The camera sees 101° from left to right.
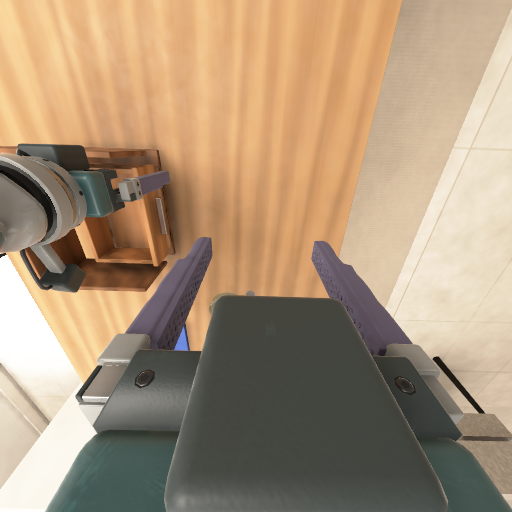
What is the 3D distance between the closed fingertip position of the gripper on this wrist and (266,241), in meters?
0.314

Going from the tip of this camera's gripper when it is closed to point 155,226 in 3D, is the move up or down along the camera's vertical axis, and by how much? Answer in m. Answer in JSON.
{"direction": "up", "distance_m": 0.048}

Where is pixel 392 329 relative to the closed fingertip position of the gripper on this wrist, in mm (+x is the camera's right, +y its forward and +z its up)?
(50, -84, -36)

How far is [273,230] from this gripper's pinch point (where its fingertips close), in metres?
0.305

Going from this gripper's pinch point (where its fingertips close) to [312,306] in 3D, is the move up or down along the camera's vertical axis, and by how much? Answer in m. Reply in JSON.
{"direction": "down", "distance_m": 0.018}

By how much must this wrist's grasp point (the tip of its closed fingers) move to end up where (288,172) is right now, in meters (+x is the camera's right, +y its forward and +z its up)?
(0.059, 0.242, 0.159)

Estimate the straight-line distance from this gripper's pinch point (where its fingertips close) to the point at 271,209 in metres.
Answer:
0.294

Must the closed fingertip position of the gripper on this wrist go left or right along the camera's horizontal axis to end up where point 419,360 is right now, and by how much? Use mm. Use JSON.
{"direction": "right", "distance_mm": 50}

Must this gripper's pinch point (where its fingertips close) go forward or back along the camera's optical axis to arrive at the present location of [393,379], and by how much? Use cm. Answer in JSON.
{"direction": "back", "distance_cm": 11.3}

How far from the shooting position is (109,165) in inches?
13.82

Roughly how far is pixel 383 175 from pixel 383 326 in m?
1.313

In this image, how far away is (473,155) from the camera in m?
1.093

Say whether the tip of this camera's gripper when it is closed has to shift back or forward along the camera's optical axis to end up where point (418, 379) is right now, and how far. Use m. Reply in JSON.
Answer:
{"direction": "back", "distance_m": 0.113}

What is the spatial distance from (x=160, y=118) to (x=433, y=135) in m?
1.305

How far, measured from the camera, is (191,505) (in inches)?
0.84

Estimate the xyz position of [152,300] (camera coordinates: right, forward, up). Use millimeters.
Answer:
(-47, 95, -20)

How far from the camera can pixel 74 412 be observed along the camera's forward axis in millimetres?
1623

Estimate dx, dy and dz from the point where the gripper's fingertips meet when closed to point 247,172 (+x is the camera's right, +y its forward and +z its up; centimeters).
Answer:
(-2.2, 24.3, 15.9)

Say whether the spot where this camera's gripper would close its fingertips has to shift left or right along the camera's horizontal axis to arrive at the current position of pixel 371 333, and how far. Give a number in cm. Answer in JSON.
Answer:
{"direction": "right", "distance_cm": 4.1}

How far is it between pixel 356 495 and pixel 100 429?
0.051m
